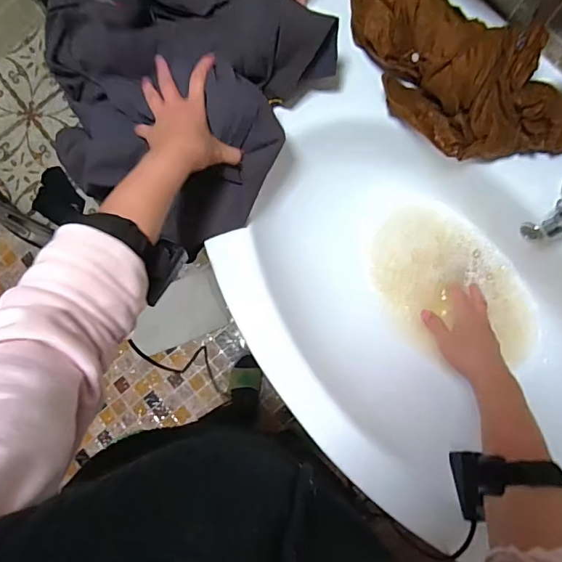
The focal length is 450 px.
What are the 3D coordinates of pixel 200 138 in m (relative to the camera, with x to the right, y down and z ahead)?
(-0.090, -0.154, 0.490)

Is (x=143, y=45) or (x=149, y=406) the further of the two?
(x=149, y=406)

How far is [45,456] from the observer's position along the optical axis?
22.2 cm

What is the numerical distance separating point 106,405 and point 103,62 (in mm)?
1190

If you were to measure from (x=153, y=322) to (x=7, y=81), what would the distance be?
117.6 centimetres

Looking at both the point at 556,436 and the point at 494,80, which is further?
the point at 556,436

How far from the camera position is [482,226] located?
29.70 inches

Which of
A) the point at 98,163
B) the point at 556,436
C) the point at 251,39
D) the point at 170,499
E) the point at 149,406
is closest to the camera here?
the point at 170,499

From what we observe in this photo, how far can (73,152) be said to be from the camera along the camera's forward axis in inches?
24.29

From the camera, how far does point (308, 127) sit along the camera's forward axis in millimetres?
630

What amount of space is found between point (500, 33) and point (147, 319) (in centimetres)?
116.6

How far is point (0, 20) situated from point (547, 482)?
2138 millimetres

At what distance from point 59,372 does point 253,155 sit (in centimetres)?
36.0

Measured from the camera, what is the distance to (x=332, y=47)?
1.790 ft

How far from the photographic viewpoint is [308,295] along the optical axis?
672 mm

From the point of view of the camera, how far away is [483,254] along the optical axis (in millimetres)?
713

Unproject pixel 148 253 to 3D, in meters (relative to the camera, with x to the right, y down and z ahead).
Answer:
(-0.126, -0.026, 0.412)

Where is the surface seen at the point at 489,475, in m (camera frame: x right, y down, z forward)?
(0.199, 0.191, 0.450)

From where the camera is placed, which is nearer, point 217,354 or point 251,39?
point 251,39

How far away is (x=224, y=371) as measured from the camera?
1469 mm

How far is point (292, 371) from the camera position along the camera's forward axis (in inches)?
21.93

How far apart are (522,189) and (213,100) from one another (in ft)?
1.307

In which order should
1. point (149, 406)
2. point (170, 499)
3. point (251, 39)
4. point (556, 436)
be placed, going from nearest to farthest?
point (170, 499), point (251, 39), point (556, 436), point (149, 406)
